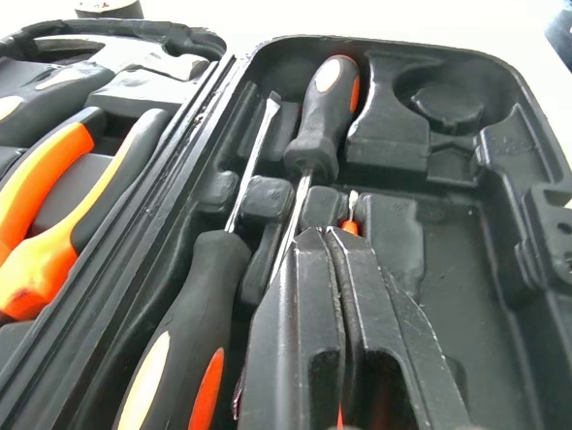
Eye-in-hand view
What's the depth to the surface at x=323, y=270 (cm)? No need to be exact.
around 7 centimeters
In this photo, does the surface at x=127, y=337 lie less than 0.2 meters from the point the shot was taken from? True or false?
true
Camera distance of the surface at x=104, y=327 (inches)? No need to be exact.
around 4 inches
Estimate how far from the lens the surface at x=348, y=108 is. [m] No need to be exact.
around 0.18 meters
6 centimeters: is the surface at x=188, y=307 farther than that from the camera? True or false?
true
